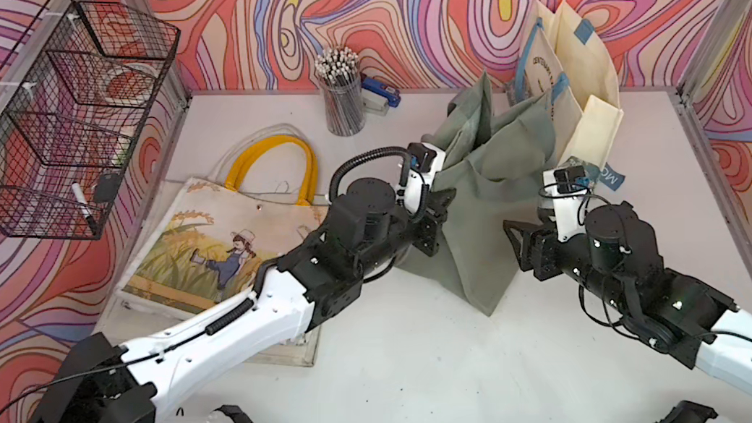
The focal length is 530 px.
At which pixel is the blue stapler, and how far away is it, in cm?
(390, 95), 118.9 cm
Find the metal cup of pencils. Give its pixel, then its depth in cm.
(338, 69), 101.4 cm
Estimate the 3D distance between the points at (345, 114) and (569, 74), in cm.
46.9
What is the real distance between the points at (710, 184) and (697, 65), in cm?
28.4
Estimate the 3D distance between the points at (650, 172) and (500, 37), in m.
0.423
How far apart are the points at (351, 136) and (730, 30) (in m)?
0.830
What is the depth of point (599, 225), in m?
0.582
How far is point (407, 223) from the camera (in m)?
0.676
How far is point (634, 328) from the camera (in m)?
0.565
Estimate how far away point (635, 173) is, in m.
1.087
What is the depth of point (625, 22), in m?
1.139
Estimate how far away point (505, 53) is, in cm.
119.5
